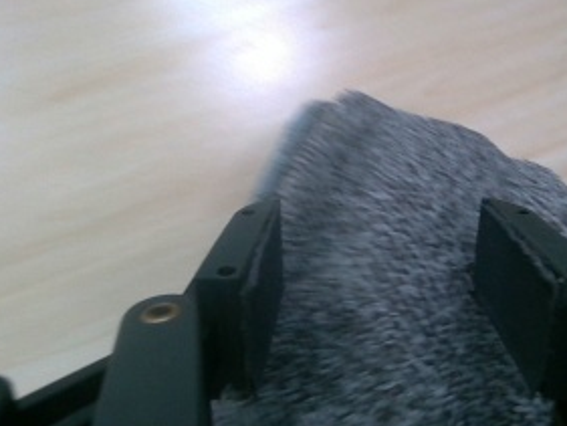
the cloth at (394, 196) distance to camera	13.3cm
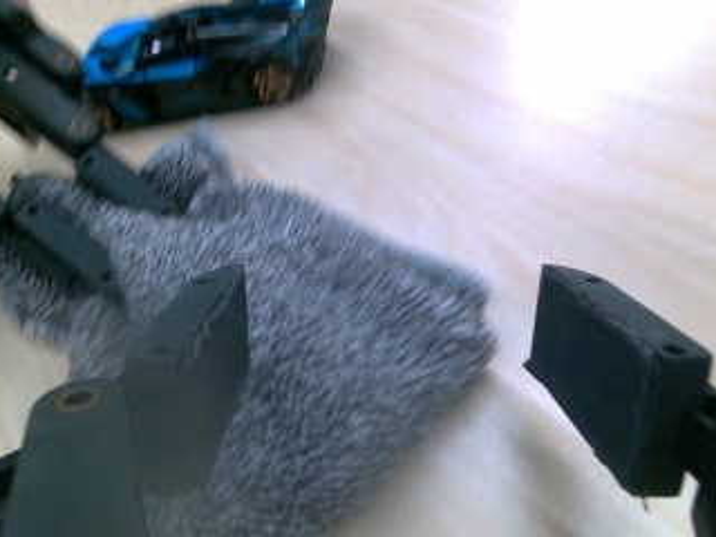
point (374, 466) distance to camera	9.9cm
